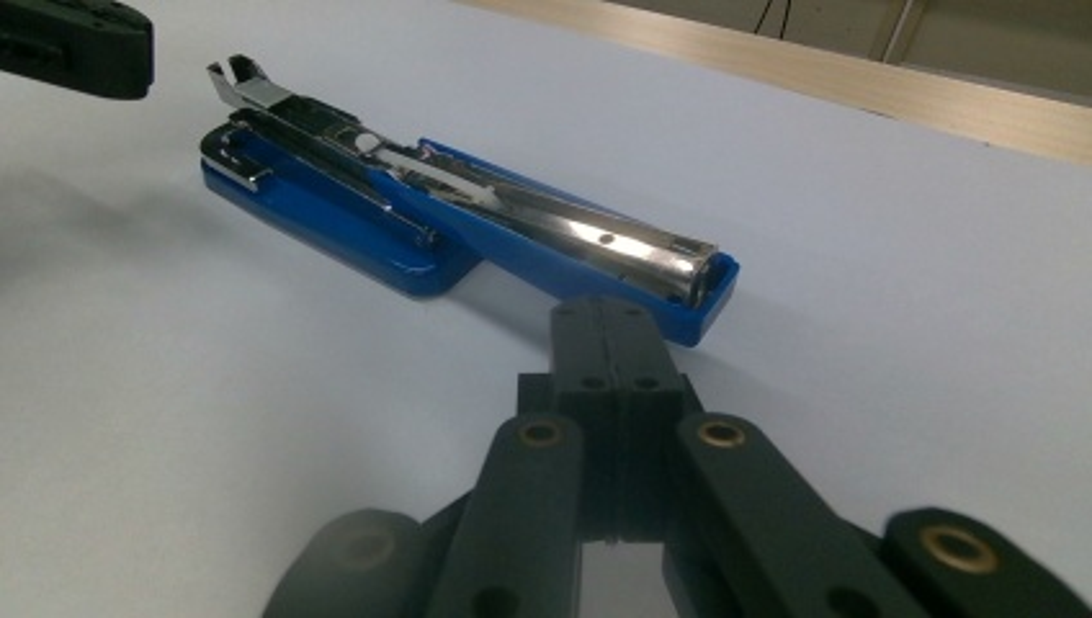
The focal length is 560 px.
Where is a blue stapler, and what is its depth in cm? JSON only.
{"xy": [415, 212], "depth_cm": 17.6}
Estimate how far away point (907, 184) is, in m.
0.211
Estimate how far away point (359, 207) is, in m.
0.192
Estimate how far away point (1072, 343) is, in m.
0.160
